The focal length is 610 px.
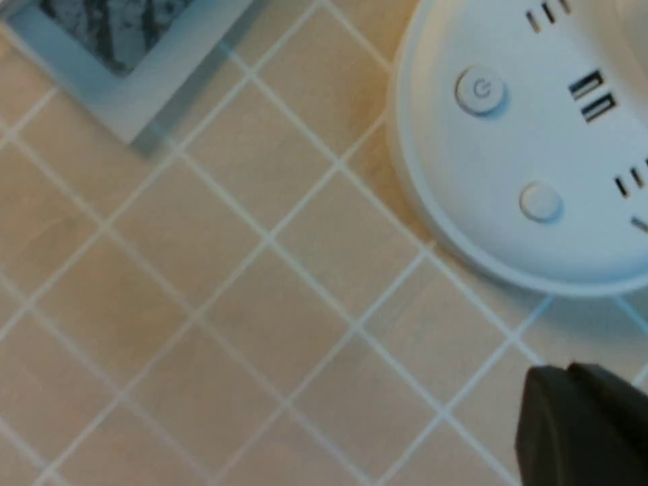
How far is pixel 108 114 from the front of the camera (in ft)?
0.759

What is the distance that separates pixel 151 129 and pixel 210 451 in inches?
4.92

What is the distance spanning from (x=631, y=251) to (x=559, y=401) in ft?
0.430

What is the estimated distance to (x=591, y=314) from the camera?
0.795ft

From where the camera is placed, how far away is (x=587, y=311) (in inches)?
9.53

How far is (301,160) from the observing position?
0.779 feet

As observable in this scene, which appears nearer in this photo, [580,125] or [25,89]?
[580,125]

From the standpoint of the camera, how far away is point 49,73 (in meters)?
0.230

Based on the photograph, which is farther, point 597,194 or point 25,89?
point 25,89

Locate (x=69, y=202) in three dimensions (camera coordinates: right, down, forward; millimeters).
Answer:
(-96, -15, 232)

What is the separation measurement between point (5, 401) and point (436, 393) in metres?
0.162

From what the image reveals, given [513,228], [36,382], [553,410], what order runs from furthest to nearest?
[36,382]
[513,228]
[553,410]

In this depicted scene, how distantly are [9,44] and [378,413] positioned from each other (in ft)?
0.647

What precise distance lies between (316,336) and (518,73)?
12.0 cm

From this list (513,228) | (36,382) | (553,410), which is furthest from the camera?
(36,382)

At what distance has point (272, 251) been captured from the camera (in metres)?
0.236

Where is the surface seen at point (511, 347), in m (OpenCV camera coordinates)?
(0.074, 0.041, 0.240)

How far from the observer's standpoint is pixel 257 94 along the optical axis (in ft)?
0.778

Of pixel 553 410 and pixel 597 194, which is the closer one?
pixel 553 410

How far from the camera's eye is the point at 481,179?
0.209 m

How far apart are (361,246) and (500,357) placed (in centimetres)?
7.0

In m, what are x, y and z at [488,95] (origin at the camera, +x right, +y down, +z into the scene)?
(0.056, -0.050, 0.207)

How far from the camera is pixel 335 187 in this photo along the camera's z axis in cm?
23.8
